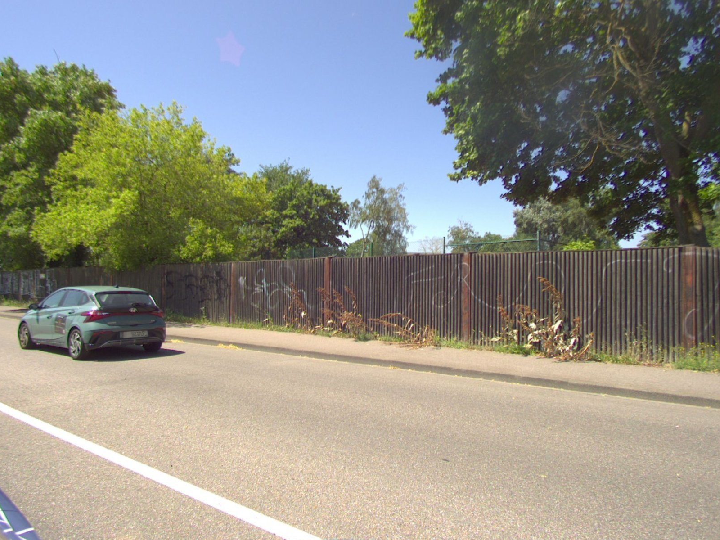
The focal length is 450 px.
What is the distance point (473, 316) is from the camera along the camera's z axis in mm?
10094

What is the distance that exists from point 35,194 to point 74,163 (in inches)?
191

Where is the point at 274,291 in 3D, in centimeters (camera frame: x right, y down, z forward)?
(-261, 64, 1355)

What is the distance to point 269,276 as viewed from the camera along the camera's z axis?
1370 cm

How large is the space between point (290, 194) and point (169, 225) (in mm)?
51188

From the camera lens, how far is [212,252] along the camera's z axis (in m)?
15.1

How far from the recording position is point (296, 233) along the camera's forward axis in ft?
223

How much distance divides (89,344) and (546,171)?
48.4ft

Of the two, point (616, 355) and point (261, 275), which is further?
point (261, 275)

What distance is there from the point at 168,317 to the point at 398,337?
5228mm

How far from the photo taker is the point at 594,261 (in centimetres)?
882

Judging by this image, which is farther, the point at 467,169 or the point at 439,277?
the point at 467,169

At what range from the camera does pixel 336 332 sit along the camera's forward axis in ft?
39.3

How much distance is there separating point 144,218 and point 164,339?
30.8 ft

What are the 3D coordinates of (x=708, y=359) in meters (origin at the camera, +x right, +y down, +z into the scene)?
(5.76, 1.44, 7.64)

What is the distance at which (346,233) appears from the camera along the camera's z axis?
230 feet

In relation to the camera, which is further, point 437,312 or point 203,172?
point 203,172

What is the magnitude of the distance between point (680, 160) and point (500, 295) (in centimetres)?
1032

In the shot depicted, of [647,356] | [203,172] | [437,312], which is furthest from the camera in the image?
[203,172]

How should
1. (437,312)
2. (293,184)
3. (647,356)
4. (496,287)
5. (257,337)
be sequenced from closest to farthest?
(647,356)
(496,287)
(437,312)
(257,337)
(293,184)

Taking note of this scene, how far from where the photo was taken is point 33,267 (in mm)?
25258

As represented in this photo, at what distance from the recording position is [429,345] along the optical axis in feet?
33.0

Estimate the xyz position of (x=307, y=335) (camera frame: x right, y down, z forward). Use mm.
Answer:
(-1429, 1707, 12046)
